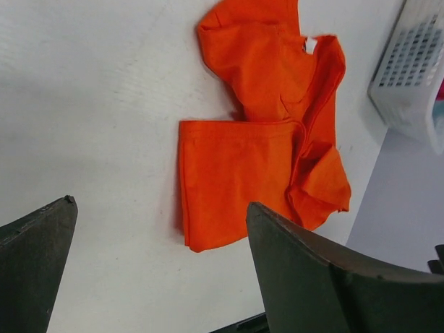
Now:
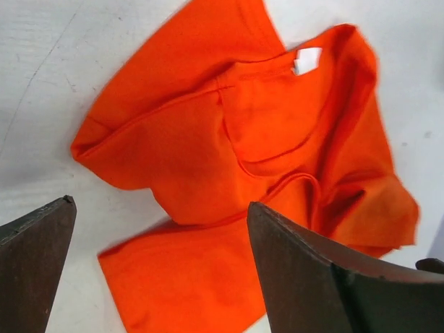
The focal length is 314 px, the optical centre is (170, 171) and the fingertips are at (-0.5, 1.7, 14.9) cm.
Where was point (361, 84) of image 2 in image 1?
[334, 73]
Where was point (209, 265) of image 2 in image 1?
[244, 157]
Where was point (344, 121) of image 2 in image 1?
[320, 99]
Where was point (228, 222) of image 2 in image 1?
[265, 123]
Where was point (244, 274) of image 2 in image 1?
[263, 175]
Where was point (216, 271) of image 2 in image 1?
[247, 164]
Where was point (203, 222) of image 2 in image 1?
[249, 120]
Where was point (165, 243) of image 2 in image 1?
[221, 129]
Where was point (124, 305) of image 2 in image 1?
[186, 169]
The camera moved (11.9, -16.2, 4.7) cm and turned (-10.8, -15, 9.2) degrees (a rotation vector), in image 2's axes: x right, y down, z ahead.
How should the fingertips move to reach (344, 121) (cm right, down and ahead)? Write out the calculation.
Same point in image 1: (320, 99)
Lens distortion: small
Corrected for the turn = (320, 99) rotated by (10.8, 15, -9.2) degrees = (433, -26)
Disparity in y = -26 - 121 = -147 px
Pixels from centre = -26 - 171 = -197 px
Depth = (focal length · move down - pixels from centre · move ahead) / disparity = (314 · (-16.2) - (-197) · 4.7) / (-147) = (-5086.8 - (-925.9)) / (-147) = -4160.9 / (-147) = 28.3 cm
Right of the camera ≈ 15.9 cm
Down from the camera ≈ -4.5 cm
Offset = (right, down, depth) - fingertips = (15.9, -4.5, 28.3) - (-0.5, 1.7, 14.9) = (16.4, -6.2, 13.4) cm
Would closing now pinch that exact spot? no
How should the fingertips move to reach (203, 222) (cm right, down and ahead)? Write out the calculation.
Same point in image 1: (249, 120)
Lens distortion: small
Corrected for the turn = (249, 120) rotated by (10.8, 15, -9.2) degrees = (336, 25)
Disparity in y = 25 - 222 = -197 px
Pixels from centre = 25 - 171 = -146 px
Depth = (focal length · move down - pixels from centre · move ahead) / disparity = (314 · (-16.2) - (-146) · 4.7) / (-197) = (-5086.8 - (-686.2)) / (-197) = -4400.6 / (-197) = 22.3 cm
Right of the camera = (x - centre x) · depth / focal length = (203 - 170) · 22.3 / 314 = 2.3 cm
Down from the camera = (y - centre y) · depth / focal length = (222 - 171) · 22.3 / 314 = 3.6 cm
Offset = (right, down, depth) - fingertips = (2.3, 3.6, 22.3) - (-0.5, 1.7, 14.9) = (2.8, 1.9, 7.4) cm
Would closing now pinch that exact spot? no
